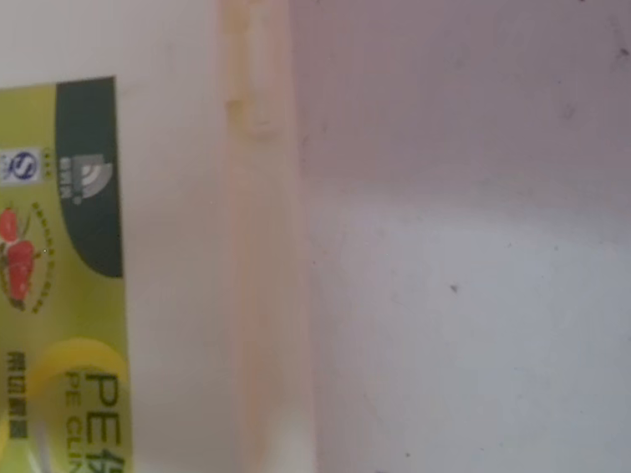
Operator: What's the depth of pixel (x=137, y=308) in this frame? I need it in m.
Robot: Roughly 0.121 meters
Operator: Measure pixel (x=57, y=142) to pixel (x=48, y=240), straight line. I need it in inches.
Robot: Roughly 0.8 inches
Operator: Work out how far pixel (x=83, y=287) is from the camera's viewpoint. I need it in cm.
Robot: Roughly 11.9 centimeters
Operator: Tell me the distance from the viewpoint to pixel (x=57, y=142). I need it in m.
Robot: Roughly 0.117 meters
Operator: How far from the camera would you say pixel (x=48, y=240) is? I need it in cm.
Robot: Roughly 11.7 centimeters
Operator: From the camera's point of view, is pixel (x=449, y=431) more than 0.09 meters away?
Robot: Yes
